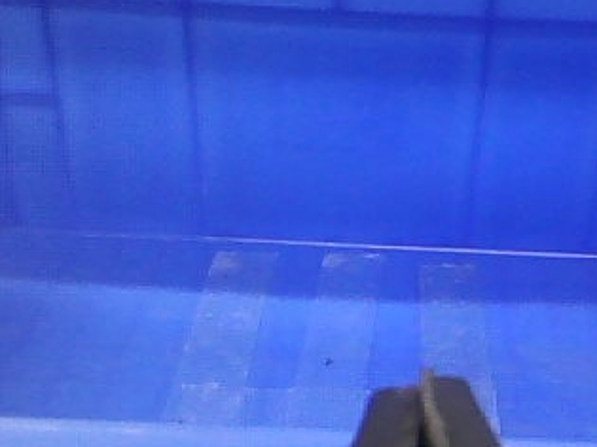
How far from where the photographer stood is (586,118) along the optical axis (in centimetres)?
43.6

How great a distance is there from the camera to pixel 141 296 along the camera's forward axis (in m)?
0.454

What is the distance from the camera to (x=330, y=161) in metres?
0.462

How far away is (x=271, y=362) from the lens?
0.413 metres

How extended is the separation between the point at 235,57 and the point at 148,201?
0.305 ft

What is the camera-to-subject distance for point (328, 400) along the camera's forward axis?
0.393 m

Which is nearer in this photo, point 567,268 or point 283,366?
point 283,366

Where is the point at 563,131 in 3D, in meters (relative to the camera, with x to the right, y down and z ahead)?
(0.128, -0.044, 0.440)

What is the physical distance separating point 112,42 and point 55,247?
0.368 ft

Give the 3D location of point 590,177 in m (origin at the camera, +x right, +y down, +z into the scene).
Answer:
(0.145, -0.023, 0.452)

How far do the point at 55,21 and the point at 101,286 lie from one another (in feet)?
0.410

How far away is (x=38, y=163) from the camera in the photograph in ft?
1.576

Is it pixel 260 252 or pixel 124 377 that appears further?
pixel 260 252

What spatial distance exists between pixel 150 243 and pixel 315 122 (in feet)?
0.360

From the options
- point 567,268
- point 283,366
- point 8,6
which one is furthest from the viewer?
point 567,268

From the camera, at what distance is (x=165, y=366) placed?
413 mm

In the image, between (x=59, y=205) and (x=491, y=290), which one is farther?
(x=59, y=205)

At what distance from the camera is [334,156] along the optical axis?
1.507ft

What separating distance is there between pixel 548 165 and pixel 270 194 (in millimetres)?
140

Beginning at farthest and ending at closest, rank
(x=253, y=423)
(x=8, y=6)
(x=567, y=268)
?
(x=567, y=268), (x=8, y=6), (x=253, y=423)

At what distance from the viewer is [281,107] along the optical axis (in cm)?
44.8

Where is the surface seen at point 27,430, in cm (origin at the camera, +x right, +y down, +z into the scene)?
(-4.3, 3.3, 15.8)

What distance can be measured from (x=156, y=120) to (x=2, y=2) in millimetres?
84
